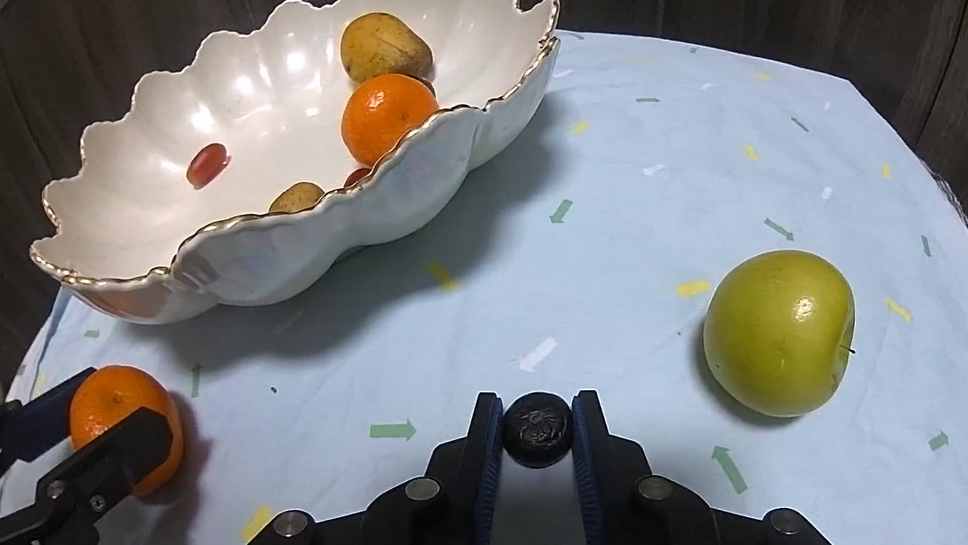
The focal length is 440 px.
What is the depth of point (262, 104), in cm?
24.6
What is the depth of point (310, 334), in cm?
14.6
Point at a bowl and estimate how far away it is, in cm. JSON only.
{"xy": [265, 73], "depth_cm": 24.6}
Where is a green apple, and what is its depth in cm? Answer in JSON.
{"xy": [780, 315], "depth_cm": 9.8}
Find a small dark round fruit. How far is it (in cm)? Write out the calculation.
Position in the image: (538, 421)
Endpoints: (537, 392), (537, 468)
Size in the image = 468 - 392 = 76 px
True size ≈ 2.1 cm
Depth = focal length × true size / size in the image = 440 × 2.1 / 76 = 12.2 cm
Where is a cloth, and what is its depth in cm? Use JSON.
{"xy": [574, 264], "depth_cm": 16.3}
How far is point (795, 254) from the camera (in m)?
0.107
